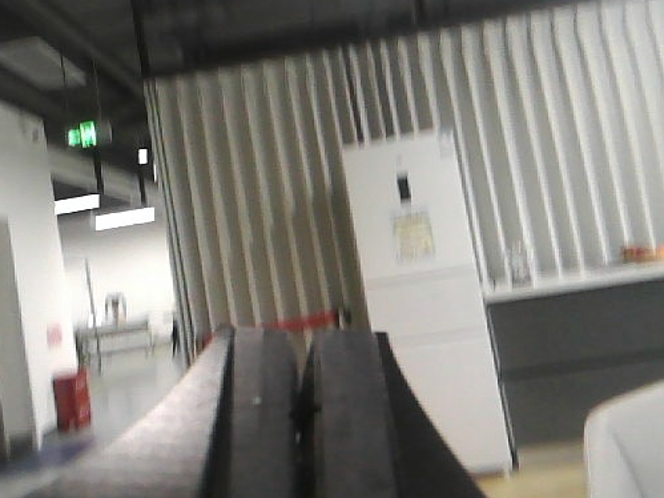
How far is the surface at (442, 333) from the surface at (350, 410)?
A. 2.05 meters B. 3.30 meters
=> B
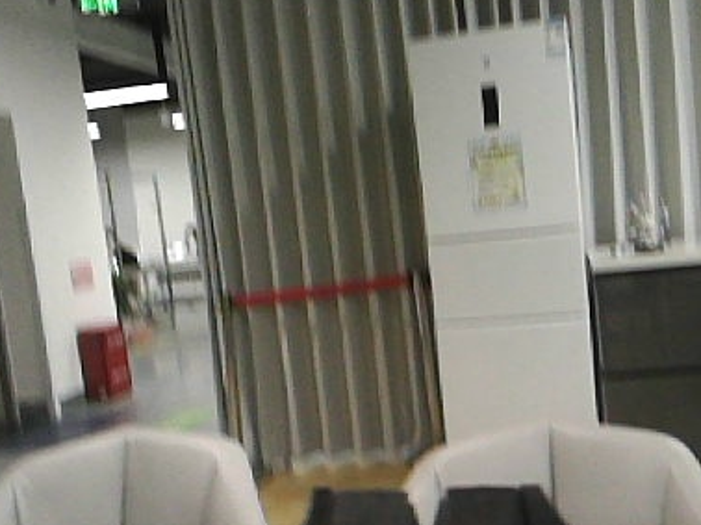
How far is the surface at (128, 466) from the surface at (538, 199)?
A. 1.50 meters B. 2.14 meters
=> B
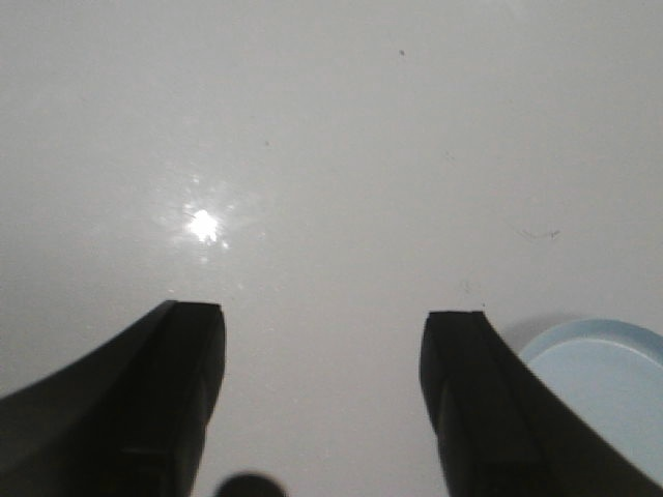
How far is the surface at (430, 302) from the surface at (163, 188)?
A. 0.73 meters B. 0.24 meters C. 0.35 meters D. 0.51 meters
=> B
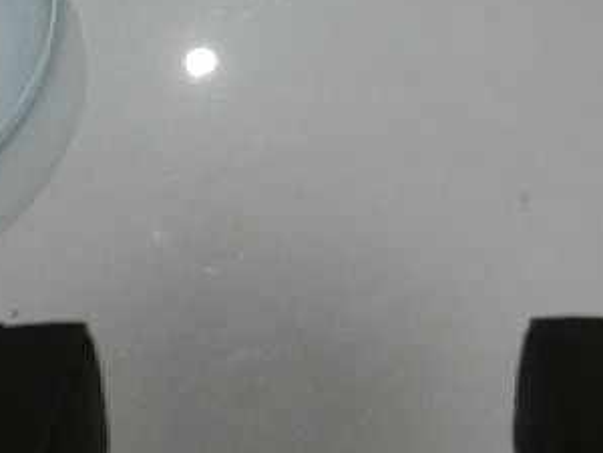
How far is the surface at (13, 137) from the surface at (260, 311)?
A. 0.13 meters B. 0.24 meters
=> A
